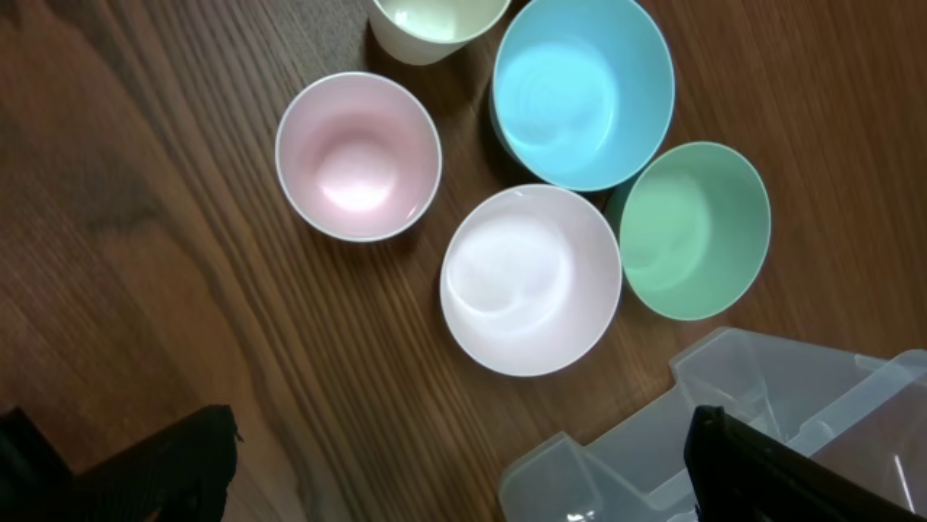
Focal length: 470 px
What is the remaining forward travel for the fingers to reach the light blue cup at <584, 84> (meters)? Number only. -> 0.274
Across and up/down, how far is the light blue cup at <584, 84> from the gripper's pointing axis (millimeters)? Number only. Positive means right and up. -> [83, 40]
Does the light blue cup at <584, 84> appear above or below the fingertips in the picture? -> above
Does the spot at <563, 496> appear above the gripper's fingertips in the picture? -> no
